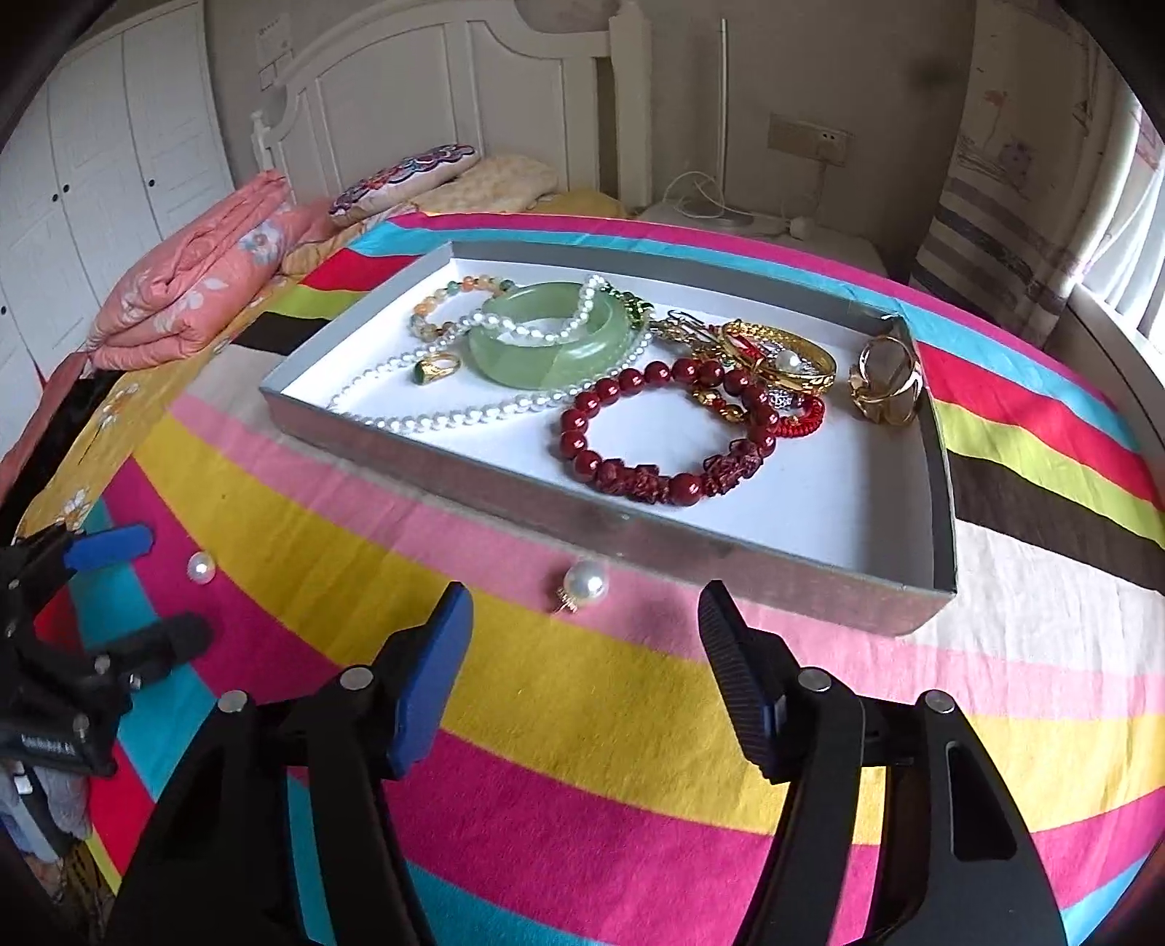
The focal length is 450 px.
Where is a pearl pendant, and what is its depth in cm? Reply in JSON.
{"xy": [584, 586], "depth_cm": 12.9}
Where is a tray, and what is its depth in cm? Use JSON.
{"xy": [843, 527], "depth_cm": 14.4}
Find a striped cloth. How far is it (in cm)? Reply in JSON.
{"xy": [584, 800], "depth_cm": 9.7}
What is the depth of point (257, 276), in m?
0.777
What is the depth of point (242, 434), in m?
0.203
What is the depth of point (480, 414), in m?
0.185
